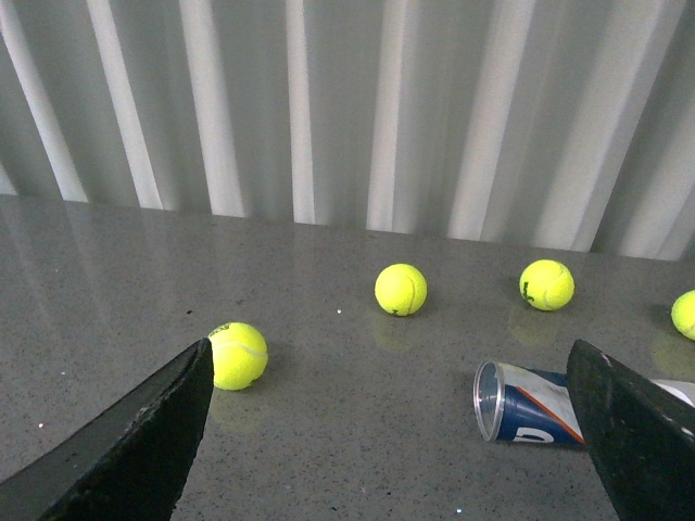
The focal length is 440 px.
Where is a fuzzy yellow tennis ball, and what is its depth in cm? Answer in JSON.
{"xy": [402, 284], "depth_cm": 53.7}
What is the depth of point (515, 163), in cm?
68.5
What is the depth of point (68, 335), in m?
0.504
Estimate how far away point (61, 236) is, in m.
0.709
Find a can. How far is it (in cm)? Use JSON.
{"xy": [522, 404], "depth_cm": 37.5}
